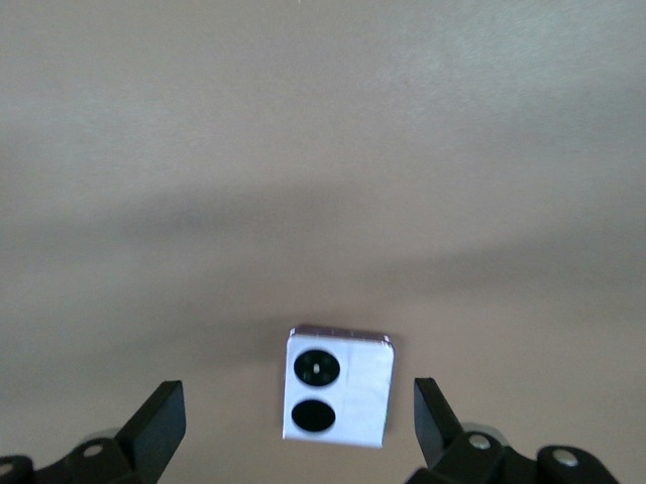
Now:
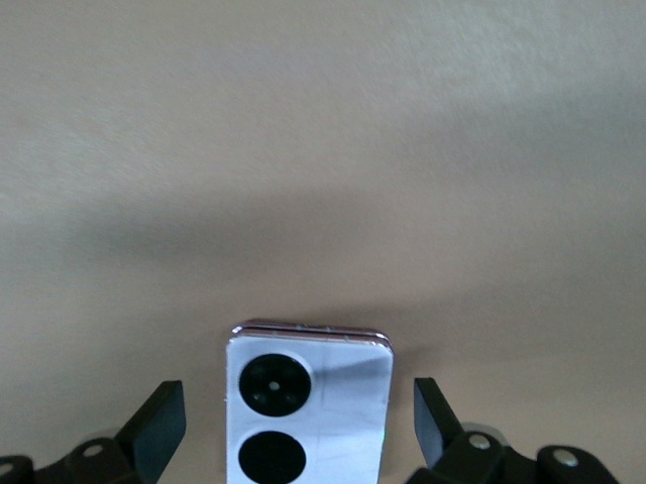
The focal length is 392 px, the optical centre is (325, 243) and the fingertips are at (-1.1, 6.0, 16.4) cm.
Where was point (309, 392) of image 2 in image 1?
[338, 373]
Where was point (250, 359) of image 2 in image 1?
[302, 352]
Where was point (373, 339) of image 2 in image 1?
[382, 341]
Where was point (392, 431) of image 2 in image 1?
[393, 403]
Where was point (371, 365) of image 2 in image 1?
[380, 358]
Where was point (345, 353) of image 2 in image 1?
[363, 350]
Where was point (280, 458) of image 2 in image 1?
[319, 416]
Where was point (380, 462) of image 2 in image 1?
[384, 423]
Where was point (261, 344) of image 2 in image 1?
[309, 342]
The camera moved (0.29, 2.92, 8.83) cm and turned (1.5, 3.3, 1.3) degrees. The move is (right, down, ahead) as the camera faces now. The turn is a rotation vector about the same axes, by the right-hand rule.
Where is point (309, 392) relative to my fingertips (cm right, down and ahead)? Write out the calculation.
Same point in image 1: (338, 373)
Lens distortion: small
With the camera's turn undone = (338, 373) rotated by (-1.5, -3.3, -1.3) degrees = (319, 384)
Parallax in x = 319 - 309 = 10 px
Pixels from centre = 319 - 325 = -6 px
Depth = (focal length · move right - pixels from centre · move ahead) / parallax = (392 · 0.29 - (-6) · 8.83) / 10 = (113.68 - (-52.98)) / 10 = 166.66 / 10 = 16.7 cm
Right of the camera = (x - centre x) · depth / focal length = (309 - 325) · 16.7 / 392 = -0.7 cm
Down from the camera = (y - centre y) · depth / focal length = (392 - 243) · 16.7 / 392 = 6.3 cm
Offset = (right, down, depth) - fingertips = (-0.7, 6.3, 16.7) - (-1.1, 6.0, 16.4) = (0.4, 0.3, 0.3) cm
Between the fingers? yes
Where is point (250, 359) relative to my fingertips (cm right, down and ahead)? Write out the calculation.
Same point in image 1: (302, 352)
Lens distortion: small
With the camera's turn undone = (302, 352) rotated by (-1.5, -3.3, -1.3) degrees = (282, 364)
Parallax in x = 282 - 250 = 32 px
Pixels from centre = 282 - 325 = -43 px
Depth = (focal length · move right - pixels from centre · move ahead) / parallax = (392 · 0.29 - (-43) · 8.83) / 32 = (113.68 - (-379.69)) / 32 = 493.37 / 32 = 15.4 cm
Right of the camera = (x - centre x) · depth / focal length = (250 - 325) · 15.4 / 392 = -2.9 cm
Down from the camera = (y - centre y) · depth / focal length = (359 - 243) · 15.4 / 392 = 4.6 cm
Offset = (right, down, depth) - fingertips = (-2.9, 4.6, 15.4) - (-1.1, 6.0, 16.4) = (-1.8, -1.4, -1.0) cm
Between the fingers? maybe
